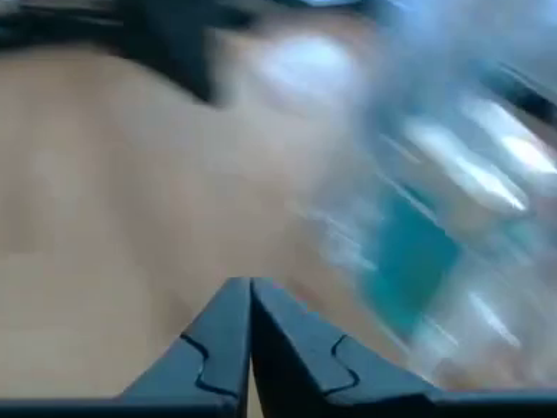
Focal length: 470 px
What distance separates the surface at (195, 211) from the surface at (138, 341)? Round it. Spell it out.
Ten centimetres.

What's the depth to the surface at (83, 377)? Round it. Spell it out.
Twenty centimetres.

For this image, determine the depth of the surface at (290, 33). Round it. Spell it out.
Fifty-one centimetres.

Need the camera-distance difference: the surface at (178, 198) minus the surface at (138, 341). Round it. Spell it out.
Eight centimetres.

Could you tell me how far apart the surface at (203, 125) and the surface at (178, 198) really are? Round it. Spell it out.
Nine centimetres.

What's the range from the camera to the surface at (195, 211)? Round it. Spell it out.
Twenty-nine centimetres.

